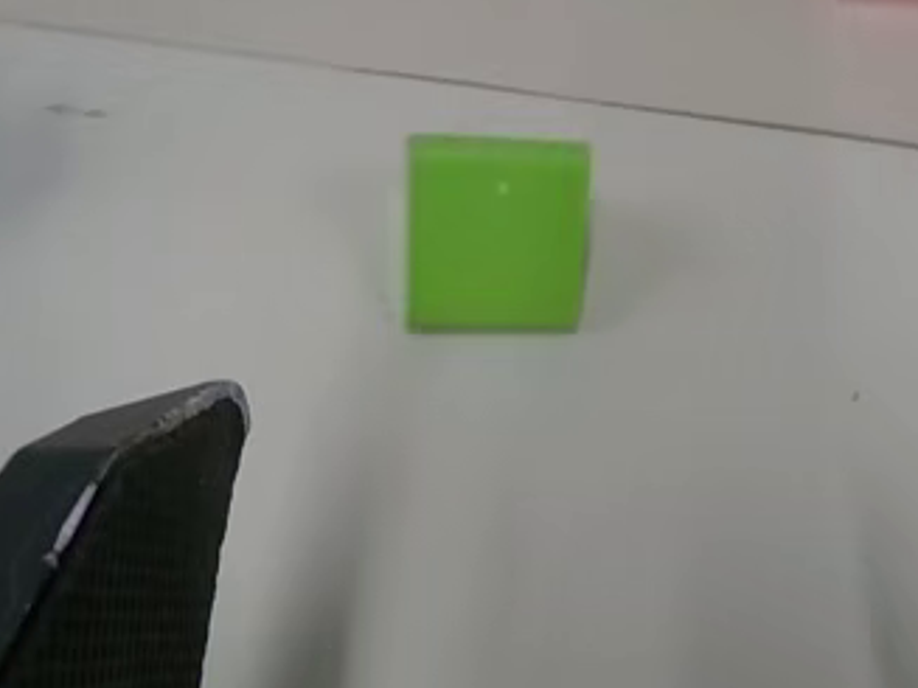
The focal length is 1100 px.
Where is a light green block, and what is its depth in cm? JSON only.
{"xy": [501, 206], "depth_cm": 17.7}
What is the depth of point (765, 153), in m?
0.230
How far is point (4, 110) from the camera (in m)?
0.216
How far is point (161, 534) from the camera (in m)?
0.081
